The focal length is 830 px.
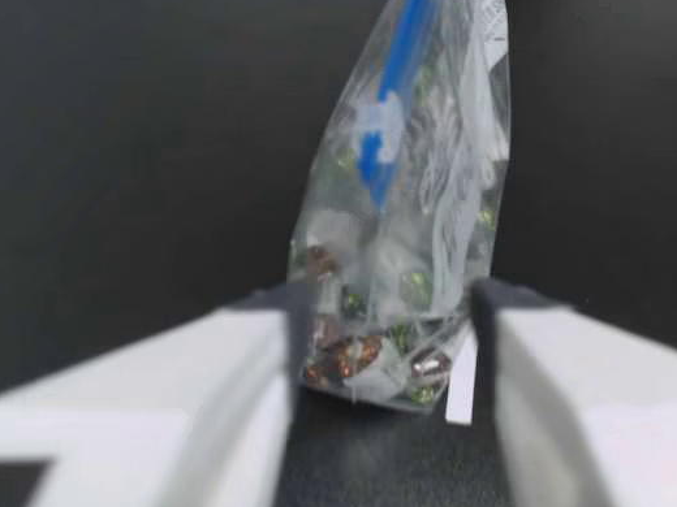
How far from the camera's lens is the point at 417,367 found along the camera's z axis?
304mm

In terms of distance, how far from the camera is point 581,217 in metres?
0.371

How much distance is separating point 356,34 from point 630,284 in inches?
7.69

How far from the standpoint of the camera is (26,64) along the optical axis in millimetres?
419

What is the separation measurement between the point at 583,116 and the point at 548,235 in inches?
3.20

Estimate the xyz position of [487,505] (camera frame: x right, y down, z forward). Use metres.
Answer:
(0.053, 0.090, 0.293)

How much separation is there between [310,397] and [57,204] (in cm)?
14.4

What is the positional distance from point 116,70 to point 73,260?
115 mm

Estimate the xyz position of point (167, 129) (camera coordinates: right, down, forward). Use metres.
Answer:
(-0.080, -0.059, 0.396)

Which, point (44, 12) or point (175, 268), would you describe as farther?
point (44, 12)

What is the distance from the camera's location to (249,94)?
41.1 centimetres

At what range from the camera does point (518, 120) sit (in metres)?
0.406

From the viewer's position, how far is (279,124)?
0.400 meters

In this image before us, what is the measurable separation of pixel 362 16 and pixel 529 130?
114 millimetres

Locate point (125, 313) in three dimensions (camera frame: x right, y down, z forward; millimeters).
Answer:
(-84, 24, 337)

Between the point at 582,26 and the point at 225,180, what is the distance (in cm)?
21.8

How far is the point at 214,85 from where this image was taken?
1.360 ft

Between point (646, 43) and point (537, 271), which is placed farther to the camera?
point (646, 43)

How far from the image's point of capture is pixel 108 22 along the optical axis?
43.9 cm

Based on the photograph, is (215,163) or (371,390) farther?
(215,163)

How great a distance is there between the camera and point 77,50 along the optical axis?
426 mm
